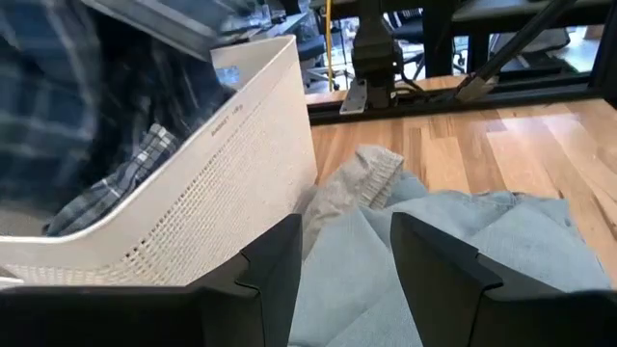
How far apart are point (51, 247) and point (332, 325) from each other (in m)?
0.178

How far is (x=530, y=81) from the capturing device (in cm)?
61.2

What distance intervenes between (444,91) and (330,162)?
0.306 meters

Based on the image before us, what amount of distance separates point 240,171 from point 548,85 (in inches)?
24.86

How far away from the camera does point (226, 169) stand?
25.3 centimetres

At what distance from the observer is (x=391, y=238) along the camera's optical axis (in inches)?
4.13

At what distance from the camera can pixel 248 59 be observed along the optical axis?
44.9 centimetres

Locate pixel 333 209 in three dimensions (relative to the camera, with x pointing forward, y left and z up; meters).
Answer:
(0.362, -0.025, -0.039)

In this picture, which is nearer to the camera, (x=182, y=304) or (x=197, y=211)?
(x=182, y=304)

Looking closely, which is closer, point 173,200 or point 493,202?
point 173,200

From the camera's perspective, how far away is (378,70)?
58.3cm

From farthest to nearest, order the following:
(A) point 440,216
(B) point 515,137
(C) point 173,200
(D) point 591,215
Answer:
1. (B) point 515,137
2. (D) point 591,215
3. (A) point 440,216
4. (C) point 173,200

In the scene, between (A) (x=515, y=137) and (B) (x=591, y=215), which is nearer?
(B) (x=591, y=215)

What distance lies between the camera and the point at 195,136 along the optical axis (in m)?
0.211

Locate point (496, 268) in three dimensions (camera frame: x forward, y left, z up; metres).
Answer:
(0.065, -0.039, -0.019)

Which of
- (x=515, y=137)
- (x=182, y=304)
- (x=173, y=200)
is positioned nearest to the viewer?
(x=182, y=304)

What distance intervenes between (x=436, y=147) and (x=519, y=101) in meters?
0.202

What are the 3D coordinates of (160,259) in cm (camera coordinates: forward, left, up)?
(19.1, 9.2, -5.1)

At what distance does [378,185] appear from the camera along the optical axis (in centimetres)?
37.0

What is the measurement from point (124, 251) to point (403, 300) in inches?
6.82

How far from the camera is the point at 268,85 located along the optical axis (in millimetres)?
320

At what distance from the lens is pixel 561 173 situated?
1.372 feet

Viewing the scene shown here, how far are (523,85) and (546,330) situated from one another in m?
0.715
